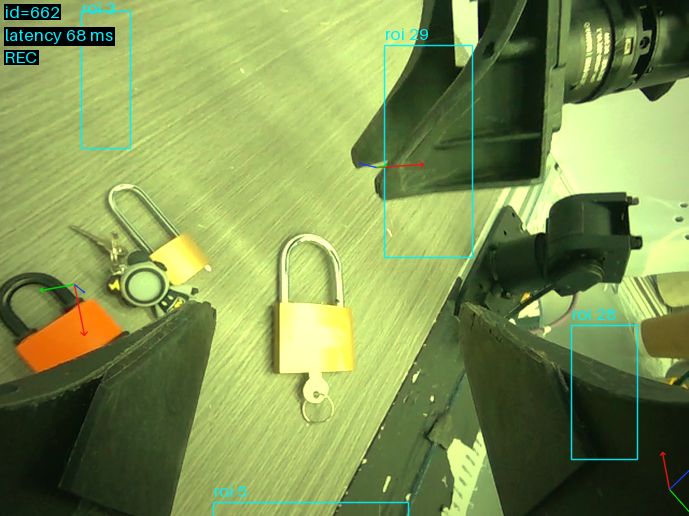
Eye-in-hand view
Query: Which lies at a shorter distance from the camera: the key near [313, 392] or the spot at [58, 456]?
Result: the spot at [58, 456]
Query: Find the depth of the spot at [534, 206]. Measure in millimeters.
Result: 617 millimeters
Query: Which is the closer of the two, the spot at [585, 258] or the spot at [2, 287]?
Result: the spot at [2, 287]
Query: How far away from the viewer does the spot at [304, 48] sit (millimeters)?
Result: 401 millimeters
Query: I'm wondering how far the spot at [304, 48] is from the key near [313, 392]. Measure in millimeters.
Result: 313 millimeters
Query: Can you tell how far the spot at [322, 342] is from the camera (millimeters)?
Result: 314 millimeters
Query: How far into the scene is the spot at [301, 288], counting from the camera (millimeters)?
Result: 335 millimeters
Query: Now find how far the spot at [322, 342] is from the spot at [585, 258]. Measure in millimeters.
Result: 260 millimeters
